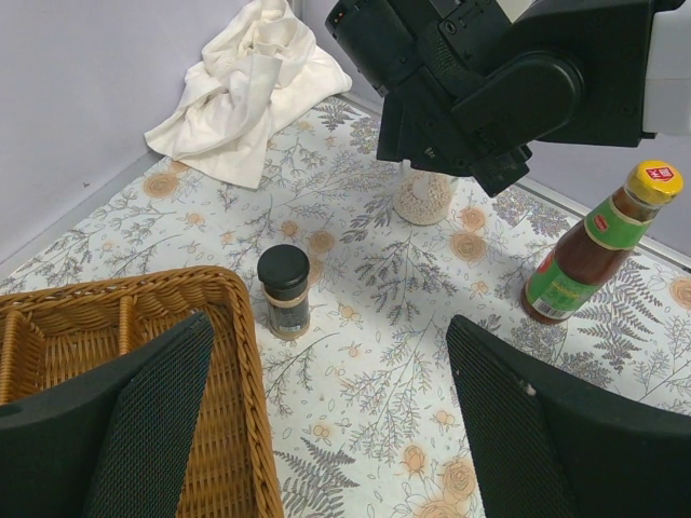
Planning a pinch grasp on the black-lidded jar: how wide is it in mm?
34
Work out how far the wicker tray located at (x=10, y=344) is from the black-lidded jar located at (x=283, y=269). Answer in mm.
223
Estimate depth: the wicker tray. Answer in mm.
360
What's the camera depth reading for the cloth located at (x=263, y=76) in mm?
504
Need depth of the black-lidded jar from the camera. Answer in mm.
362
